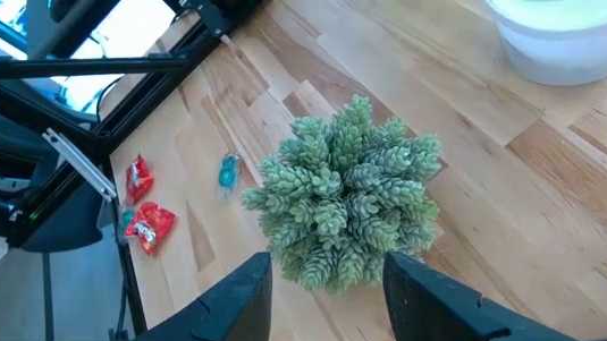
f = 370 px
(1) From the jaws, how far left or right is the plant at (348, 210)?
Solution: 0.024 m to the right to line up with the plant at (348, 210).
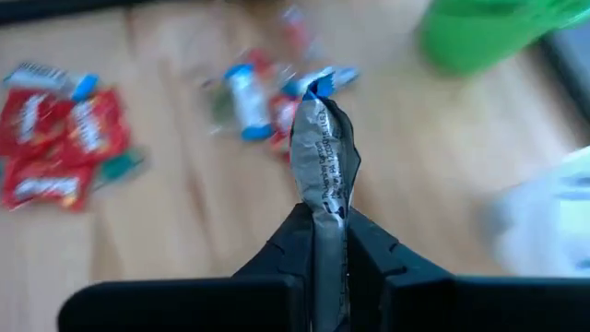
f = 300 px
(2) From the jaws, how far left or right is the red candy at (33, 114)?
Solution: 0.290 m to the left to line up with the red candy at (33, 114).
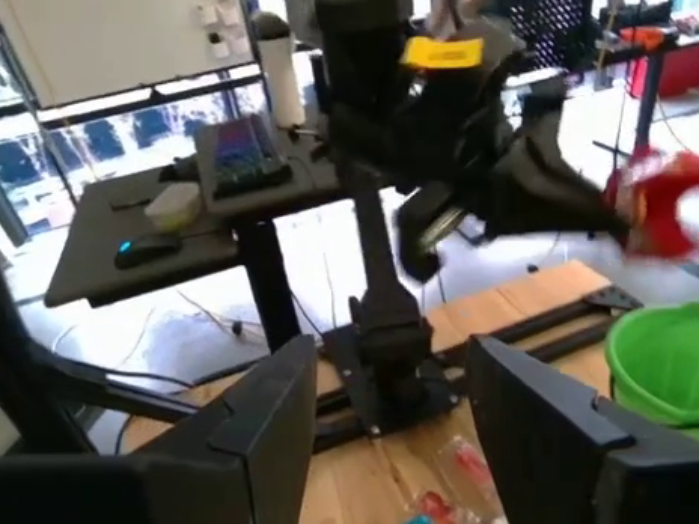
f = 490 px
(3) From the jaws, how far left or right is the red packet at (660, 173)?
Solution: 0.140 m to the right to line up with the red packet at (660, 173).
